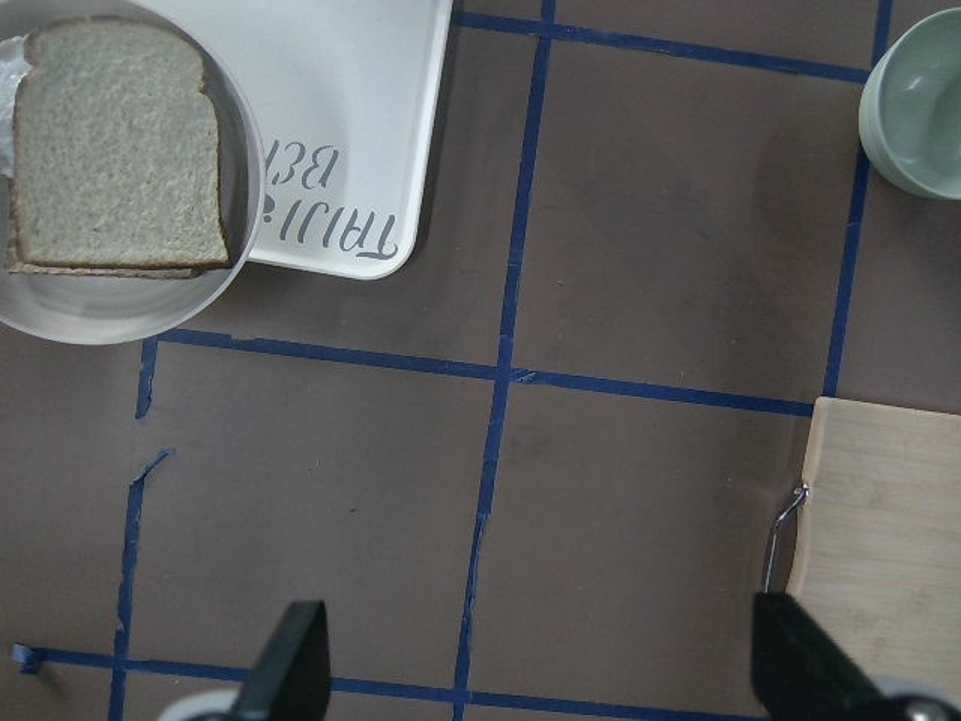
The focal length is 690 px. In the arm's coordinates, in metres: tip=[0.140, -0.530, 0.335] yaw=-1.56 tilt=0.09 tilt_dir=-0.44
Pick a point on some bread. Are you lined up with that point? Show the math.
Bread: pixel (114, 187)
Spot straight below the gripper: (485, 435)
Error right in the image ≈ -0.196 m
Error up in the image ≈ 0.151 m
Image right, in the arm's axes = (cos(yaw), sin(yaw)) = (cos(-1.56), sin(-1.56)) = (0.011, -1.000)
Image up, in the arm's axes = (-sin(yaw), cos(yaw)) = (1.000, 0.011)
Move = error right × image right + error up × image up = -0.196 × (0.011, -1.000) + 0.151 × (1.000, 0.011) = (0.149, 0.198) m
Goal = tip + move = (0.140, -0.530) + (0.149, 0.198) = (0.289, -0.332) m
Length of the move = √(0.149² + 0.198²) = 0.248 m
Lined up (within 0.02 m)? 0.248 ≥ 0.02, so no
